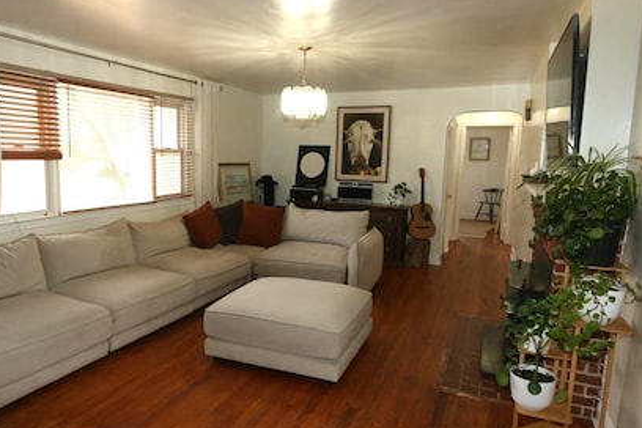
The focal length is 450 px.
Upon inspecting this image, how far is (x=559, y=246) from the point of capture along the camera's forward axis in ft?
7.20

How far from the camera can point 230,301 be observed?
9.87ft

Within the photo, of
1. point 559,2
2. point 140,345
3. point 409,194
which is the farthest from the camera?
point 409,194

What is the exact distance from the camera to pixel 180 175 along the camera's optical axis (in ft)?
16.4

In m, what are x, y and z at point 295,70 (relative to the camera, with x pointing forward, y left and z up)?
(4.64, 0.28, 1.47)

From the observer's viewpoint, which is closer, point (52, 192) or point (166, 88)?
point (52, 192)

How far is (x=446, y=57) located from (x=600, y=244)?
2.44 meters

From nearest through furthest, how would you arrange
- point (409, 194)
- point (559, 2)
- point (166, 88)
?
point (559, 2), point (166, 88), point (409, 194)

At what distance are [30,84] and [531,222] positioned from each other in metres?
4.20

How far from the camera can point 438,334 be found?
3.76 m

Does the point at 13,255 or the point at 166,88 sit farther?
the point at 166,88

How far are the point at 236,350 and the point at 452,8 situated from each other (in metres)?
2.45

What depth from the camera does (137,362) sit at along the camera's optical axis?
293cm

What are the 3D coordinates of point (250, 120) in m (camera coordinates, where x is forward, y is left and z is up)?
(6.29, 1.00, 1.31)

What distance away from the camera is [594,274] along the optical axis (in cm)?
227

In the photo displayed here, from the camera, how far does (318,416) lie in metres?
2.47

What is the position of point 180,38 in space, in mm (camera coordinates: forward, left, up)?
(3319, 1066, 1316)

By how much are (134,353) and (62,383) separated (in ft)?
1.75

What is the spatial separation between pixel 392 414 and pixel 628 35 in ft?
7.30

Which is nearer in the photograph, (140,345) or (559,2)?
(559,2)

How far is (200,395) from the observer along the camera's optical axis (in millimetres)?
2586

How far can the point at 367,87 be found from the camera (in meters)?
5.82

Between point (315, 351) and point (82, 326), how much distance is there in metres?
1.43
